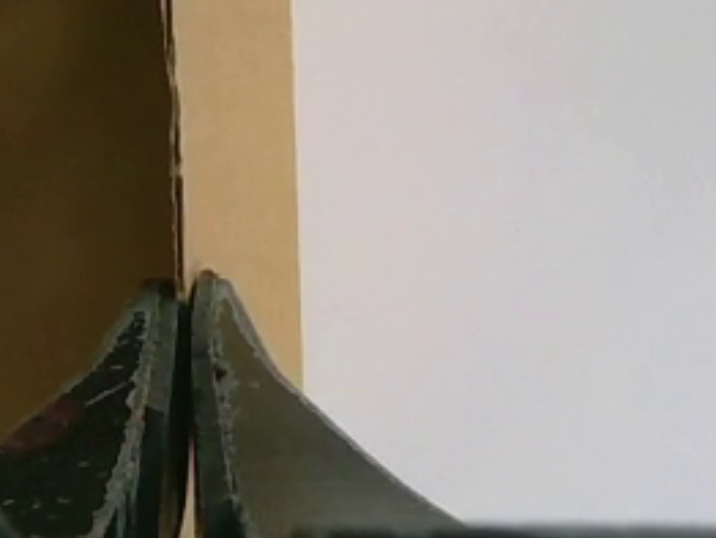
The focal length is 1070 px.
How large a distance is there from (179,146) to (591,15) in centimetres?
49.6

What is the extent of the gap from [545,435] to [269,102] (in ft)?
1.881

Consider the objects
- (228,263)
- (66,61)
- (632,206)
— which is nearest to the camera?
(228,263)

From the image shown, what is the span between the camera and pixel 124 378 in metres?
0.104

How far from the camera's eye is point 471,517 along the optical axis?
2.473 ft

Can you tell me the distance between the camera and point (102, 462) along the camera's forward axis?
0.085 m

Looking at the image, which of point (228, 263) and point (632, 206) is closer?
point (228, 263)

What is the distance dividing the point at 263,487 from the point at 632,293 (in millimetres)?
601

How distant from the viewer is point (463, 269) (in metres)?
0.679

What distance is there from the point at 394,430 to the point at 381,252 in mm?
129

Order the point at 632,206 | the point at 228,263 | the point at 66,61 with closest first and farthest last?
the point at 228,263 → the point at 66,61 → the point at 632,206

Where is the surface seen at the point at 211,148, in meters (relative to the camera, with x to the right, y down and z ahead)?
(-0.021, -0.017, 0.150)

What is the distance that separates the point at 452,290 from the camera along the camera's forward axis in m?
0.688

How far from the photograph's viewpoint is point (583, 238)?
0.653 m

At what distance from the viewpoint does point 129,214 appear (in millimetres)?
188

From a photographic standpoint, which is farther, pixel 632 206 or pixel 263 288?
pixel 632 206

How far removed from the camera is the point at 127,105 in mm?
187

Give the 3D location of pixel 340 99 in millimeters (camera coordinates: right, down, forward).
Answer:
(-12, -104, 652)

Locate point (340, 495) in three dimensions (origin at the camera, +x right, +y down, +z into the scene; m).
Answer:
(-0.002, 0.016, 0.080)

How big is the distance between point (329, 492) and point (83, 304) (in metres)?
0.120

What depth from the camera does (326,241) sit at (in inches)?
27.34

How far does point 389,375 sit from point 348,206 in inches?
4.74

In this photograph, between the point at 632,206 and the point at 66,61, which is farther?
the point at 632,206
